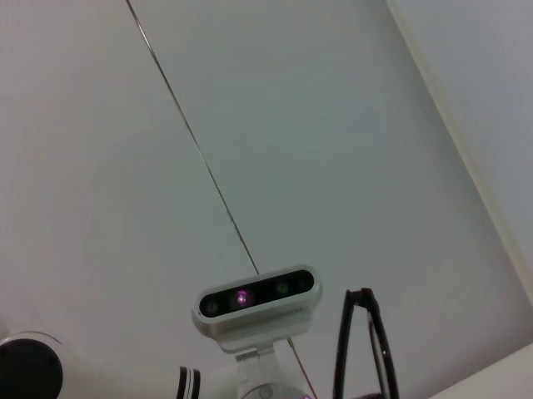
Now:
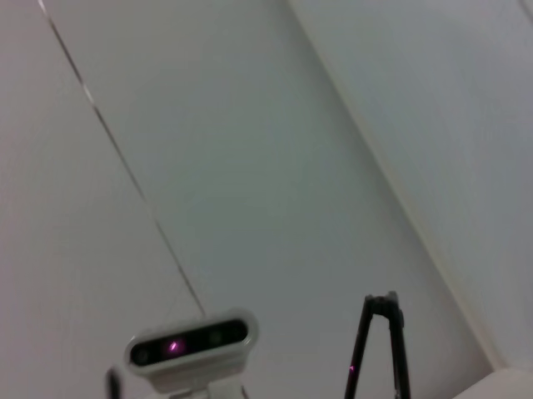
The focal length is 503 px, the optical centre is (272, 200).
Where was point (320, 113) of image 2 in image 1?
[379, 65]
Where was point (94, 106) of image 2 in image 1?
[149, 54]
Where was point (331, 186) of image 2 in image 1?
[387, 143]
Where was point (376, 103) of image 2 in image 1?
[442, 55]
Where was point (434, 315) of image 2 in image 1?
[487, 280]
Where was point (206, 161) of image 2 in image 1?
[260, 114]
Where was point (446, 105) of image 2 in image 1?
[521, 59]
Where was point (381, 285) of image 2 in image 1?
[434, 247]
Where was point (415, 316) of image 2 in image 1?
[468, 280]
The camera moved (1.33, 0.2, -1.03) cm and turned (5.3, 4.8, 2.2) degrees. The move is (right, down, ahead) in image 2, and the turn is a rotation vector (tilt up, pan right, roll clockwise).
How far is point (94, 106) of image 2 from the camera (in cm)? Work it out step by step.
Same point in image 1: (149, 54)
Lens distortion: small
Corrected for the turn = (149, 54) rotated by (-5.3, -4.8, -2.2) degrees = (102, 106)
Shift in x = 102 - 94 = 8 px, too small to triangulate
Depth by eye ≈ 67.1 cm
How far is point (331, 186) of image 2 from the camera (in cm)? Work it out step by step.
Same point in image 1: (387, 143)
Lens distortion: small
Corrected for the turn = (387, 143) rotated by (-5.3, -4.8, -2.2) degrees = (341, 187)
Shift in x = 341 - 331 = 10 px
Pixels from centre = 341 - 272 = 69 px
Depth = (focal length * move right - pixels from centre * move ahead) / shift = (503 * 1.33 - 69 * (-1.03)) / 10 = (668.99 - (-71.07)) / 10 = 740.06 / 10 = 74.0 cm
